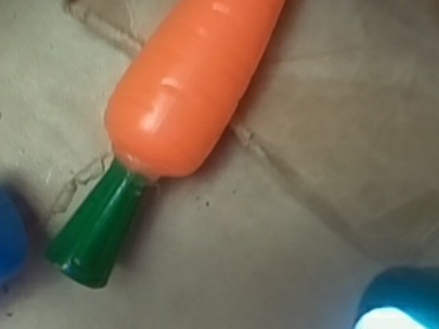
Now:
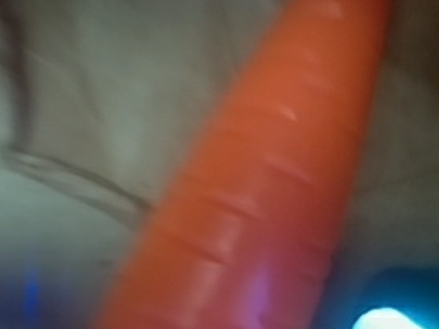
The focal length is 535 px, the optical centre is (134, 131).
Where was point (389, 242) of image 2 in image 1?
[309, 92]
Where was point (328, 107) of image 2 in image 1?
out of view
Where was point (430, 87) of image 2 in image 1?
out of view
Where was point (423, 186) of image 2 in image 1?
[338, 58]
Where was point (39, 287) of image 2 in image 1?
[75, 98]
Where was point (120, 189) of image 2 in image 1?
[132, 38]
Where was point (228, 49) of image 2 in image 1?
out of view
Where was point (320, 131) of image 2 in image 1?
out of view
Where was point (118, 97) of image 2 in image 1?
out of view
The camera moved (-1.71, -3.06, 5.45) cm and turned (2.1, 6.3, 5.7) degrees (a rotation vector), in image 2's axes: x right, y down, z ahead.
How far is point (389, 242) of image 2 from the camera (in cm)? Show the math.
In image 1: (309, 92)
Lens distortion: too large to triangulate
Estimated depth: about 10.0 cm
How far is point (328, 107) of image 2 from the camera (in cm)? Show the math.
In image 1: out of view, so can't triangulate
Estimated depth: about 8.0 cm
